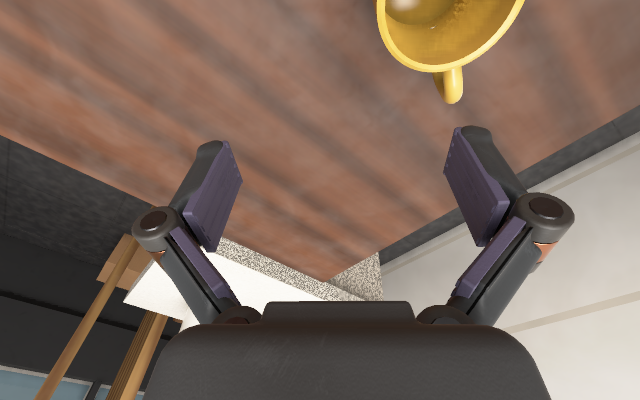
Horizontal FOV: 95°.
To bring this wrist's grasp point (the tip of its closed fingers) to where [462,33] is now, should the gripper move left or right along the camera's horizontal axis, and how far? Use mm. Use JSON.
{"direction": "right", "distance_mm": 76}

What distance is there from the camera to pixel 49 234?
180.4 centimetres

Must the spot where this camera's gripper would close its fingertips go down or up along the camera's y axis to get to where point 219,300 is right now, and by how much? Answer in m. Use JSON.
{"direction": "down", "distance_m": 0.049}

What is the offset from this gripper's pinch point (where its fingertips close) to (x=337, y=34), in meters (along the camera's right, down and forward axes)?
(0.005, -0.104, 0.087)

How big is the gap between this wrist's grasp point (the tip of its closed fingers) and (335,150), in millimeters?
165

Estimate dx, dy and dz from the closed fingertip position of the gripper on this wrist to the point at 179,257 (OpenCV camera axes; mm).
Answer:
(-50, 38, -47)

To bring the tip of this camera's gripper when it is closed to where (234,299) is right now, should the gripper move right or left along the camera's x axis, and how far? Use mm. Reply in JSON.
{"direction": "left", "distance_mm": 34}

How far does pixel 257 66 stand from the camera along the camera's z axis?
9.47 inches

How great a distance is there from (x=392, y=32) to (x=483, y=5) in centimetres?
5.1

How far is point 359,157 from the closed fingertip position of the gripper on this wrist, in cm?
17.2

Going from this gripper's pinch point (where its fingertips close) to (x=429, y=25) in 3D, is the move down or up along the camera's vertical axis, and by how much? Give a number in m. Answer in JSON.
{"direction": "up", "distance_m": 0.100}

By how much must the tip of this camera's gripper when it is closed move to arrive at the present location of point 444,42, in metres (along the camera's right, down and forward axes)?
(0.067, -0.075, 0.044)

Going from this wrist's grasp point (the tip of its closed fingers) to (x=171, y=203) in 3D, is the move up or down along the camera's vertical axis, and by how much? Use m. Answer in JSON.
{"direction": "down", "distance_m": 0.022}

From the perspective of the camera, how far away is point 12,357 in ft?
5.075

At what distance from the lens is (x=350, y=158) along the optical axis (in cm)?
30.3

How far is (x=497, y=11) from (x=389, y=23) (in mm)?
61

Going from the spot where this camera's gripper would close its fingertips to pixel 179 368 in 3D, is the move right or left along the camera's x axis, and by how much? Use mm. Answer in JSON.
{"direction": "left", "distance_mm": 34}

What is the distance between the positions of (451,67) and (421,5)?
72mm

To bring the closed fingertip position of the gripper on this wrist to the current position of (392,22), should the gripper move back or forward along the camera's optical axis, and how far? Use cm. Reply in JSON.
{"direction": "forward", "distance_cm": 6.3}

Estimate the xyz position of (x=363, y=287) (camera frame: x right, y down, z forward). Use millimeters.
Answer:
(151, 303, 1014)
